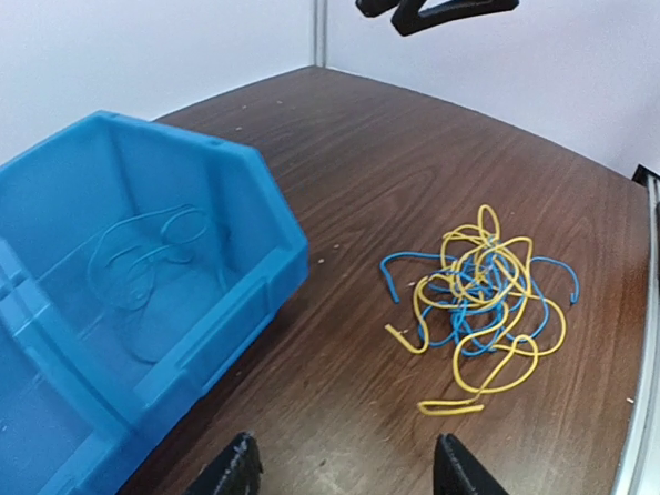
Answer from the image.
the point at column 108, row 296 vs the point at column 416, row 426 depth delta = 6.8cm.
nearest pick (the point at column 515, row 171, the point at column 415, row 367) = The point at column 415, row 367.
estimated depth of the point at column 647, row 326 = 24.5cm.
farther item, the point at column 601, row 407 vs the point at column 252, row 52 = The point at column 252, row 52.
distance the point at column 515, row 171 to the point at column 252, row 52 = 53.6cm.
